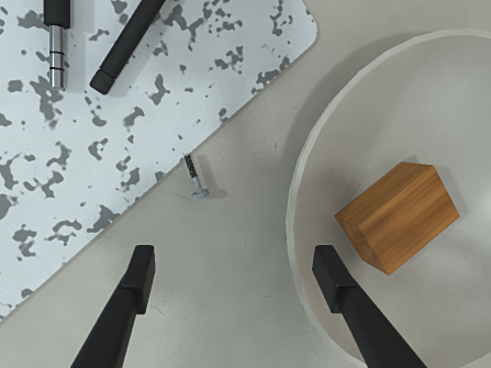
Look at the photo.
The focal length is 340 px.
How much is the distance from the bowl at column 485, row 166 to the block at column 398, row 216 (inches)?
~3 in
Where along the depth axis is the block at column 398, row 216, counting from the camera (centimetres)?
~20 cm
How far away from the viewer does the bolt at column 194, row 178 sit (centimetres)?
~19 cm
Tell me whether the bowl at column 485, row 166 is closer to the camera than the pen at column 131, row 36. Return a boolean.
false
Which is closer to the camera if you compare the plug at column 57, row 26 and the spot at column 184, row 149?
the plug at column 57, row 26
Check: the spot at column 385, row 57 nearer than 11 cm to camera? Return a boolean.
false
